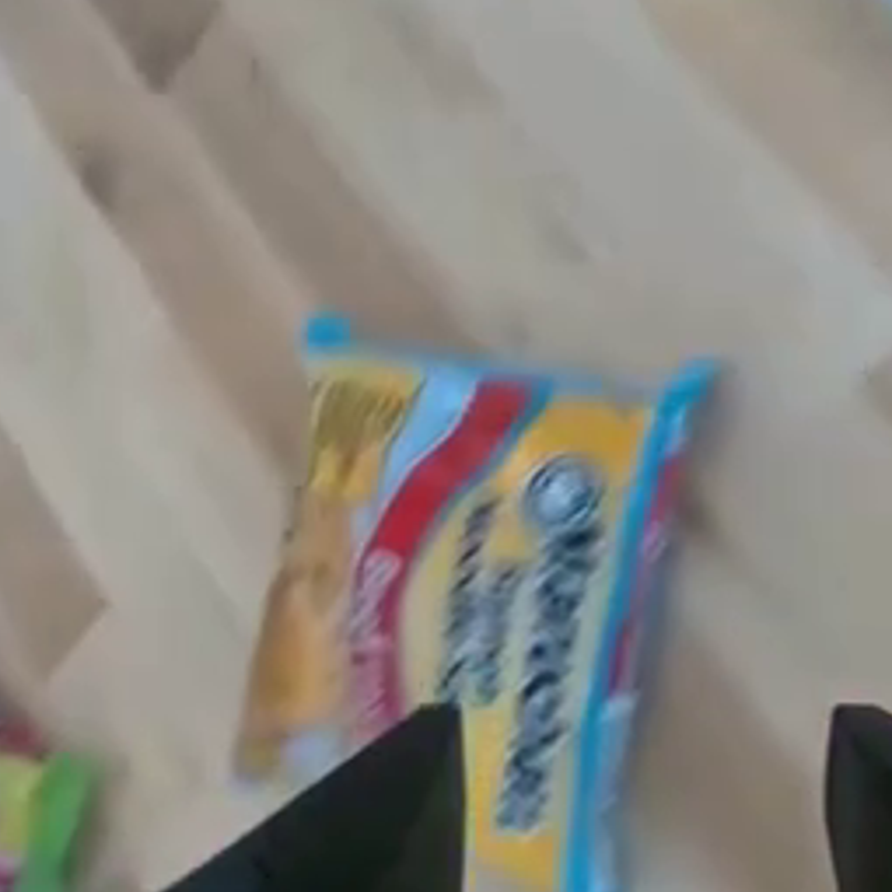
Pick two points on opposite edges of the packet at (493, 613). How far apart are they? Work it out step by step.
True size ≈ 10.3 cm
Endpoints: (279, 576), (644, 639)
Apparent size = √((644 - 279)² + (639 - 576)²) = 370 px
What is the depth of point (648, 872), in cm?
30.7
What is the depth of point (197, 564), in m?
0.381
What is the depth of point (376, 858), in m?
0.073
